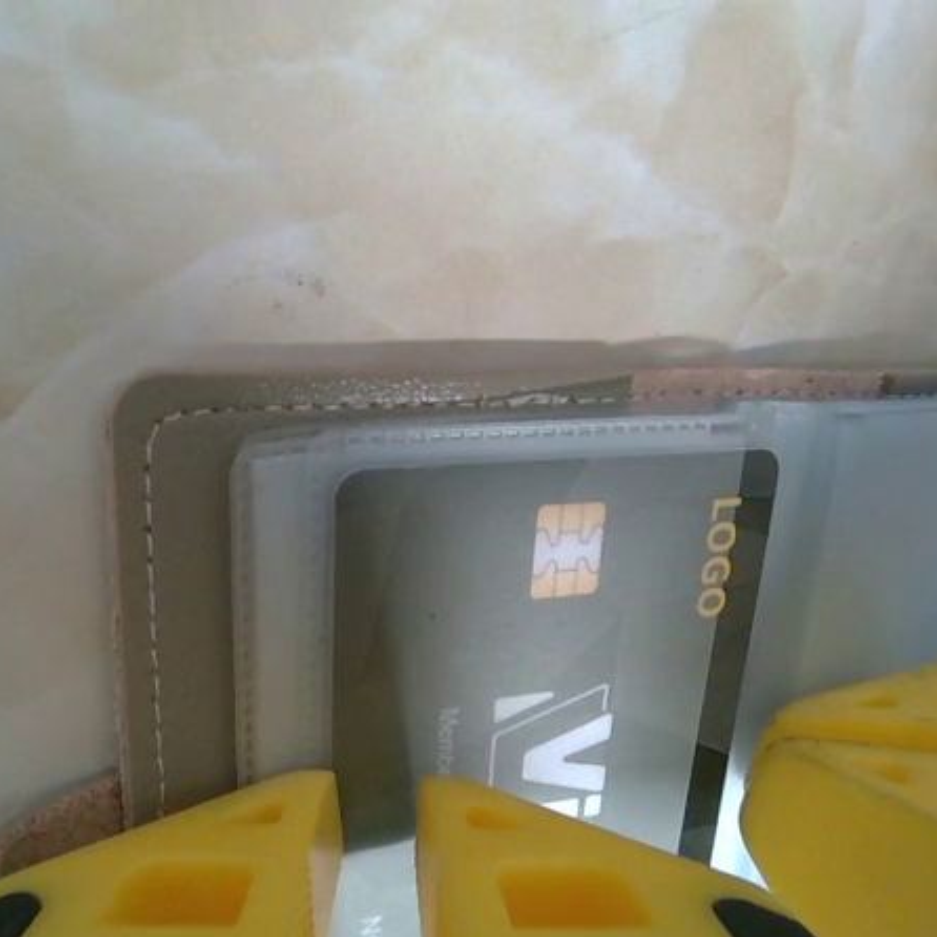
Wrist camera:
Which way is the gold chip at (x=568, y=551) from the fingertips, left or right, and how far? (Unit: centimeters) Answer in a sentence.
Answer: To be in line with the gold chip at (x=568, y=551), the fingertips should slide 2.2 centimetres to the right.
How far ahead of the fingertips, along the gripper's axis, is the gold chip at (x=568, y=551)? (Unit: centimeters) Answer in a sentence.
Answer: Counting only the direction the gripper points, the gold chip at (x=568, y=551) is ahead of the jaw tips by 1.4 centimetres.
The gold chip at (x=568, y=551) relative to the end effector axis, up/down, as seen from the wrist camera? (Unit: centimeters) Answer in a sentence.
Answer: Viewed through the wrist-mounted camera, the gold chip at (x=568, y=551) is displaced vertically from the gripper's boresight by 2.6 centimetres up.
